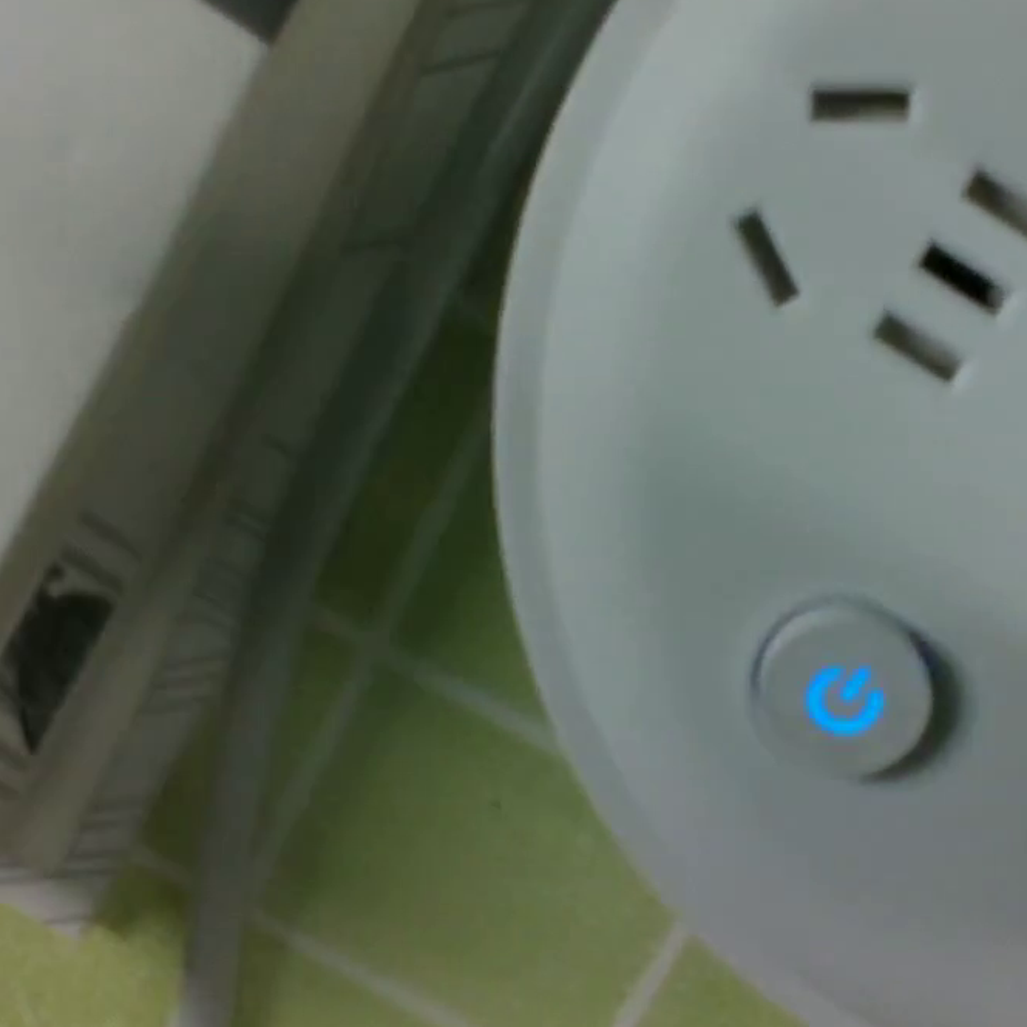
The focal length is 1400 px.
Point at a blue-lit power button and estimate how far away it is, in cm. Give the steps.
Location: (839, 669)
Opposite edges: (752, 689), (932, 689)
Span in the image = 932 - 752 = 180 px
Real span: about 1.5 cm
Distance = focal length * real span / span in the image = 1400 * 1.5 / 180 = 11.7 cm
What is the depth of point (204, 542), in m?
0.145
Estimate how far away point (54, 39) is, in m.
0.106
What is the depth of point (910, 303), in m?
0.112
